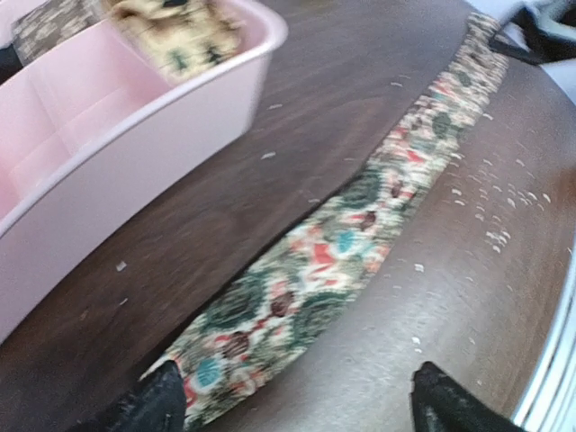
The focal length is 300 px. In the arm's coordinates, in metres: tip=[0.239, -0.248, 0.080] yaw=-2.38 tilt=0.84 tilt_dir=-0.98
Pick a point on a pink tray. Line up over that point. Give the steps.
Pink tray: at (88, 157)
Spot straight below the gripper: (274, 368)
Offset right in the image ≈ -0.084 m
Offset up in the image ≈ 0.073 m
Image right, in the arm's axes = (cos(yaw), sin(yaw)) = (cos(-2.38), sin(-2.38)) = (-0.724, -0.690)
Image up, in the arm's axes = (-sin(yaw), cos(yaw)) = (0.690, -0.724)
Move = offset right × image right + offset up × image up = -0.084 × (-0.724, -0.690) + 0.073 × (0.690, -0.724) = (0.111, 0.005) m
New position = tip + move = (0.239, -0.248) + (0.111, 0.005) = (0.350, -0.243) m
Length of the move = √(0.111² + 0.005²) = 0.111 m
Lined up before moving (within 0.02 m)? 0.111 ≥ 0.02, so no
